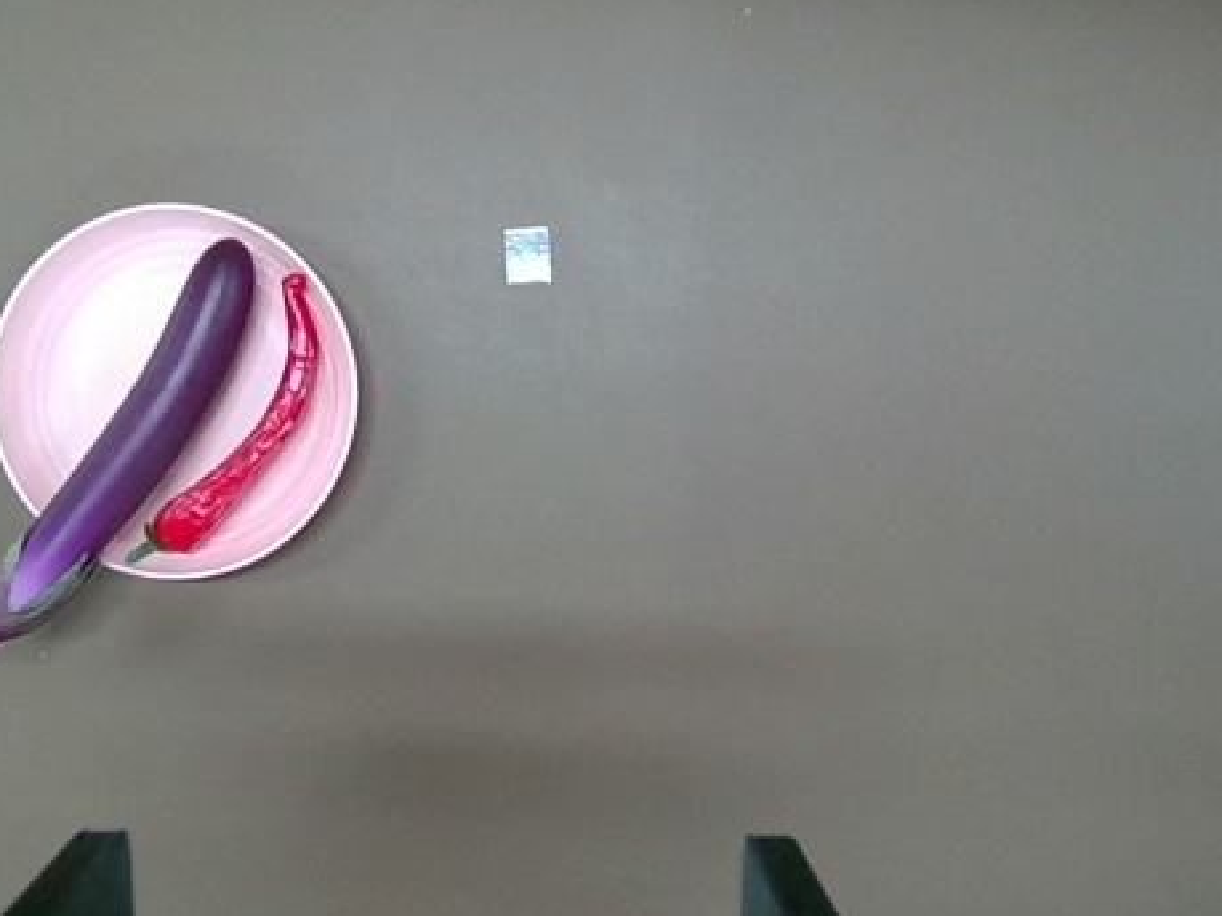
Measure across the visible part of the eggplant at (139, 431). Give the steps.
True size ~ 23.3 cm
Opposite edges: (4, 640), (252, 258)
Apparent size = sqrt((252 - 4)**2 + (640 - 258)**2) = 455 px
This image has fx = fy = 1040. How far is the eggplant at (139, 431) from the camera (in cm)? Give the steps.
Depth = focal length * true size / apparent size = 1040 * 23.3 / 455 = 53.3 cm
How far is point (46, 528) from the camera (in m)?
0.514
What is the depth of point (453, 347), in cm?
56.3
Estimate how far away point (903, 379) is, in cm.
55.6
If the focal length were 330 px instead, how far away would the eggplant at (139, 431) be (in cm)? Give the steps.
Depth = focal length * true size / apparent size = 330 * 23.3 / 455 = 16.9 cm
